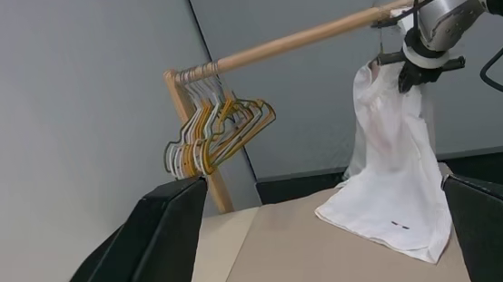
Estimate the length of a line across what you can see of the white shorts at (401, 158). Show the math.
True span ≈ 24.6 cm
Opposite edges: (377, 242), (422, 88)
Apparent span = √((422 − 377)² + (242 − 88)²) = 160 px
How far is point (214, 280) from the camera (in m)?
0.565
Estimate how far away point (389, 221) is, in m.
0.558
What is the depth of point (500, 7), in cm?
36.3
